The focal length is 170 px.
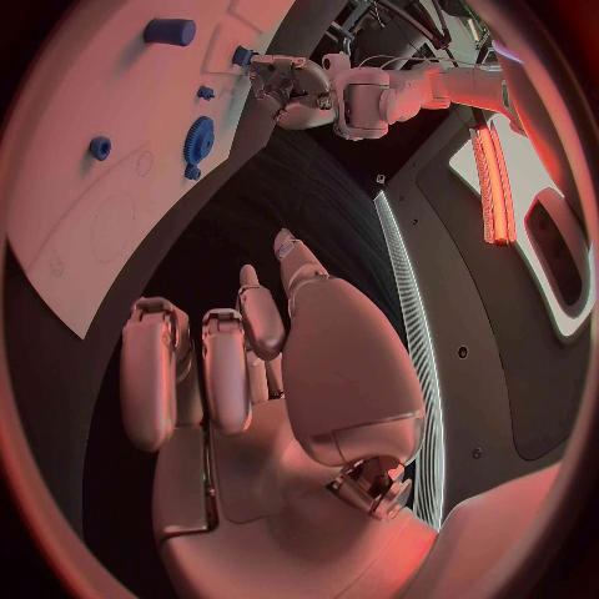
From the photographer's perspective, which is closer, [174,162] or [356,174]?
[174,162]

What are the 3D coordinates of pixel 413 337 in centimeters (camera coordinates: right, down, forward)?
(105.7, 27.3, 126.4)

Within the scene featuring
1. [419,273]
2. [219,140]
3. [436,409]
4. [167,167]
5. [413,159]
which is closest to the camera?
[167,167]

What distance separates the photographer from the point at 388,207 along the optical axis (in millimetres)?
2357

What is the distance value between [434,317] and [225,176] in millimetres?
1717

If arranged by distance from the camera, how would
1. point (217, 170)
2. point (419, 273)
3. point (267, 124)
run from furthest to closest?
point (419, 273) > point (267, 124) > point (217, 170)

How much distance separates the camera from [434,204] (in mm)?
1546

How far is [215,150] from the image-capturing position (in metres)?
0.254

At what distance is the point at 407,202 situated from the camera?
2008 millimetres

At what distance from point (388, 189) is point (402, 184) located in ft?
1.027

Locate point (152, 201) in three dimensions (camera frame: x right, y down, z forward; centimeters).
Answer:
(-18.5, -10.2, 15.9)

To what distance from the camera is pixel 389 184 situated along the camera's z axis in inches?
99.68

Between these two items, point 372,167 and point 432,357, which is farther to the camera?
point 372,167

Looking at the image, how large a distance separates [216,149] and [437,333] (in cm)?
170.5

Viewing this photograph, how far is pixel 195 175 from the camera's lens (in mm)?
207

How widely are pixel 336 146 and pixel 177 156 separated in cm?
314.1

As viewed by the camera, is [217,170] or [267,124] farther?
[267,124]

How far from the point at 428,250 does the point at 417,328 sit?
0.775 meters

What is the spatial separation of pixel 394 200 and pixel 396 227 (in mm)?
556

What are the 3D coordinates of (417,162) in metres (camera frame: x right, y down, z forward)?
(2.051, -1.830, 2.017)

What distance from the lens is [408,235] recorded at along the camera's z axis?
71.61 inches

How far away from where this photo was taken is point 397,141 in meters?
2.127

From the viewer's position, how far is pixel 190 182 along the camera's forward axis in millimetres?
232
